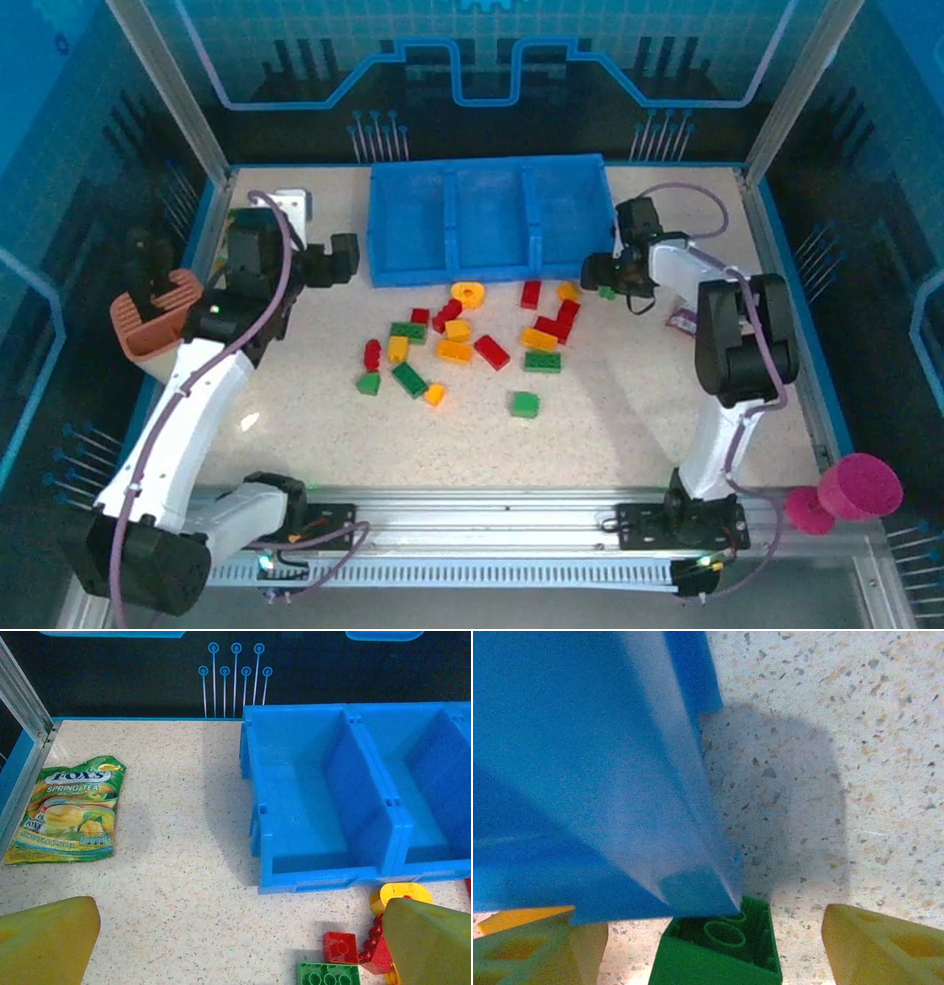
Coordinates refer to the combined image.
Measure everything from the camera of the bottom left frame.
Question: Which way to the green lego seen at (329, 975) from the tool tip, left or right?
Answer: Right

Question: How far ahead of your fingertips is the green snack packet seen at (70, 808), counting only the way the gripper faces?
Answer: 10.9 in

